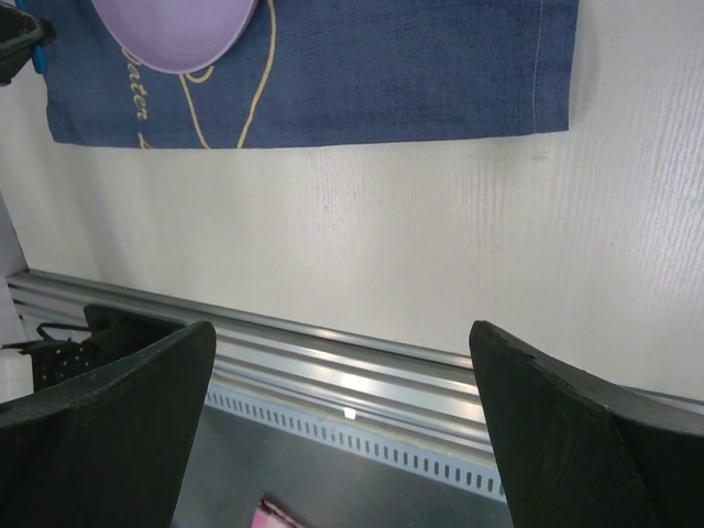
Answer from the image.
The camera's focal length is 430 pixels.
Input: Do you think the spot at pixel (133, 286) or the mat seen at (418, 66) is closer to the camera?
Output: mat seen at (418, 66)
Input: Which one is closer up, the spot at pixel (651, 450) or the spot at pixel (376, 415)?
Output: spot at pixel (651, 450)
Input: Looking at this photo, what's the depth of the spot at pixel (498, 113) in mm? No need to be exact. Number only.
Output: 288
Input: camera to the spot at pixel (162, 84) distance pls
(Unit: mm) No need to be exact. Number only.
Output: 411
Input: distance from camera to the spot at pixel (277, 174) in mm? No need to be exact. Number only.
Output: 396
